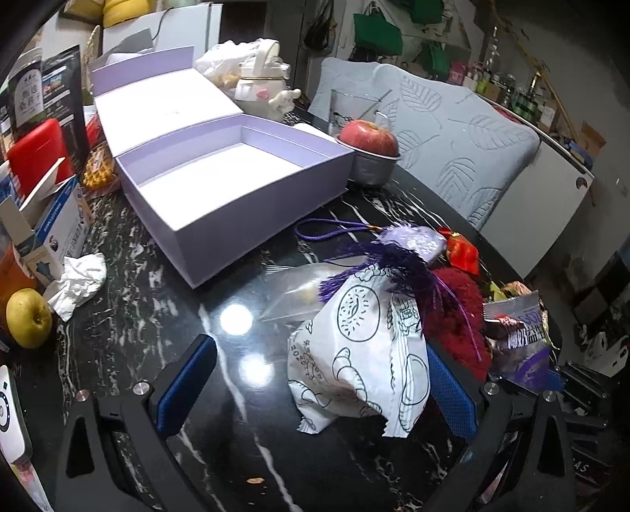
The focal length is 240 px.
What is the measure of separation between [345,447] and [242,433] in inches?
2.47

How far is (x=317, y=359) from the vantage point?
102 millimetres

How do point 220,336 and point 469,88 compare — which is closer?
point 220,336

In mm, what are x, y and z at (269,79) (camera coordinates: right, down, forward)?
(-77, -324, 322)

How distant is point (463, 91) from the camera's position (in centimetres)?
38.4

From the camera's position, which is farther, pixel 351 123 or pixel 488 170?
pixel 488 170

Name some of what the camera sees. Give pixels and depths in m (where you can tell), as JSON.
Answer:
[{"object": "white printed snack bag", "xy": [358, 355], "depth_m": 0.093}, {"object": "metal cup", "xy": [368, 156], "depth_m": 0.264}, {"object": "black marble table", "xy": [165, 315], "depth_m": 0.158}, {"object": "padded chair", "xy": [453, 150], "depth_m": 0.410}, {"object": "yellow apple", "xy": [27, 319]}, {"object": "purple tasselled sachet", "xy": [409, 244]}]

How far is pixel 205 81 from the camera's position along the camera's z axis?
33.0 cm

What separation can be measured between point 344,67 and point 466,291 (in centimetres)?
103.1

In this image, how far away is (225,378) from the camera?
137mm

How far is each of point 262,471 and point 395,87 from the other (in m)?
0.710

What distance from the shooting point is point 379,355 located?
0.091m

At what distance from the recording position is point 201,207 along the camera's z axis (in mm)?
241

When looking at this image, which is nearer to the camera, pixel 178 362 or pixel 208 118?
pixel 178 362

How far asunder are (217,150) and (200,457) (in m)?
0.398

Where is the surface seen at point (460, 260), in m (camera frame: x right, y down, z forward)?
(0.142, -0.006, 0.204)

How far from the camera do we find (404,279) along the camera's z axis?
0.346ft

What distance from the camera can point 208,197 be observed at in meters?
0.254
